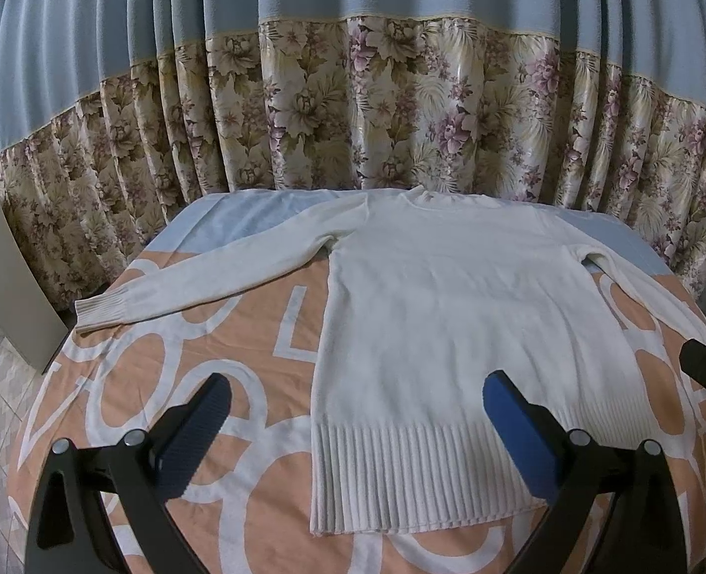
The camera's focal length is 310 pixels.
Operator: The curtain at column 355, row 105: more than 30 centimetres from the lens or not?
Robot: yes
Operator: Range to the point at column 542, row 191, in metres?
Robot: 0.693 metres
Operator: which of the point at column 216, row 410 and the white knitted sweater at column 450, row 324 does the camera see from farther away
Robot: the white knitted sweater at column 450, row 324
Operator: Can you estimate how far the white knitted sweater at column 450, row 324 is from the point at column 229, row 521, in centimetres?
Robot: 27.8 centimetres
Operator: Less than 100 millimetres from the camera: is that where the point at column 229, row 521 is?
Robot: no
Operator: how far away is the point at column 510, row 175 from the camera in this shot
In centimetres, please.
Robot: 69.4 centimetres
